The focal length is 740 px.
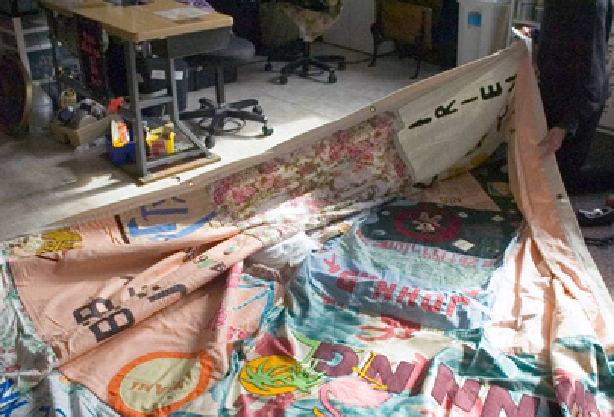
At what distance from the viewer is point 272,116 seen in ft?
15.8

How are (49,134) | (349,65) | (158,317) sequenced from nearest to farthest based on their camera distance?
(158,317)
(49,134)
(349,65)

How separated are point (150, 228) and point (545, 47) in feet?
6.11

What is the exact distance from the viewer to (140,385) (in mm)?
2214

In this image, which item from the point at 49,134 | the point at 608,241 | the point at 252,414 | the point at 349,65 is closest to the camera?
the point at 252,414

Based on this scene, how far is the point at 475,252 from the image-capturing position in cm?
290

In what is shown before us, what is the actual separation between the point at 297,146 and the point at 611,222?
56.9 inches

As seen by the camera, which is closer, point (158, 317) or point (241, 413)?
point (241, 413)

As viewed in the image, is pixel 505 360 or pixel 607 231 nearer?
pixel 505 360

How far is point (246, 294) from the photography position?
263cm

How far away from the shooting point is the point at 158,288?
8.45ft

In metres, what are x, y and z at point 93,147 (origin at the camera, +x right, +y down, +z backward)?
(-1.26, -0.36, -4.25)

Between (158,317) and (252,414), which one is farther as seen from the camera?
(158,317)

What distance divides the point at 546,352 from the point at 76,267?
169 cm

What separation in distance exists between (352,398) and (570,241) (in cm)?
122

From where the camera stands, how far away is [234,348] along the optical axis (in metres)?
2.36

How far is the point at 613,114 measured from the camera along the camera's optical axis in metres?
4.50

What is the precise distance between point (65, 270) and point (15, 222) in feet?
2.79

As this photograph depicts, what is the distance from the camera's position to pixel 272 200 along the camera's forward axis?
317cm

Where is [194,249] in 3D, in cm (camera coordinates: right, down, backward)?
(-44, 16, -285)

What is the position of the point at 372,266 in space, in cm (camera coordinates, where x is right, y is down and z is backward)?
(24, 22, -278)

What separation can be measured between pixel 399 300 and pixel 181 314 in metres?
0.76

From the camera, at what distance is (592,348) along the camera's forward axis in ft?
7.49
